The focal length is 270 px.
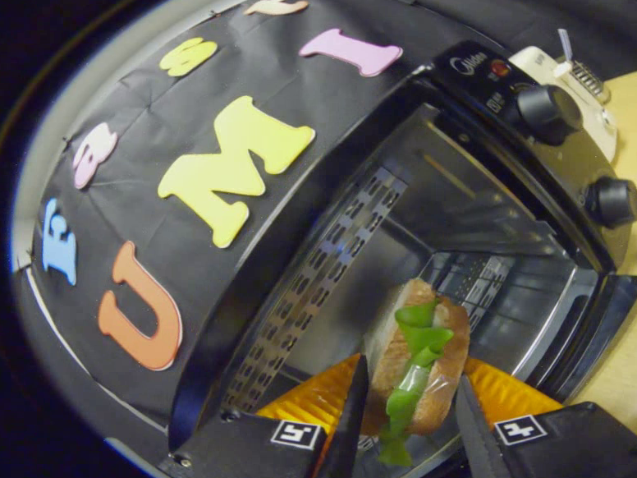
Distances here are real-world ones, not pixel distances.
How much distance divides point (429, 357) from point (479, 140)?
107 millimetres

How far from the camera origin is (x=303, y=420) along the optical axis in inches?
2.97

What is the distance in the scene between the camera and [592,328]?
2.99 inches

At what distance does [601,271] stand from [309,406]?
17.7cm

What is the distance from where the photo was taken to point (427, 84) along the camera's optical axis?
82mm

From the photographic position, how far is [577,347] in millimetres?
79

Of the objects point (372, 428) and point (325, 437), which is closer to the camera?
point (325, 437)

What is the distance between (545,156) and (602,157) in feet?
0.21

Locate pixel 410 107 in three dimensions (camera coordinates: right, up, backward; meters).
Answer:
(0.033, 0.063, -0.091)

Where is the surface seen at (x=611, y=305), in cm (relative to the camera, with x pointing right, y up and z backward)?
(15.4, -4.0, -7.0)

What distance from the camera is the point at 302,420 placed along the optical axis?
0.247 ft

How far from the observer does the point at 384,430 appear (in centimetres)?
8.9

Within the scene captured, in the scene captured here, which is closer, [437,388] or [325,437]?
[325,437]

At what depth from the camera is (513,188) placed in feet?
0.32

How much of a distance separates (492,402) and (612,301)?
0.330 ft

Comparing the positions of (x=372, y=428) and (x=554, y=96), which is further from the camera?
(x=372, y=428)

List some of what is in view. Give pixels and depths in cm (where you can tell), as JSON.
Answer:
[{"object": "sandwich", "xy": [414, 379], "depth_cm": 8.9}, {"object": "open oven", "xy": [440, 223]}]

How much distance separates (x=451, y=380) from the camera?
0.09 meters
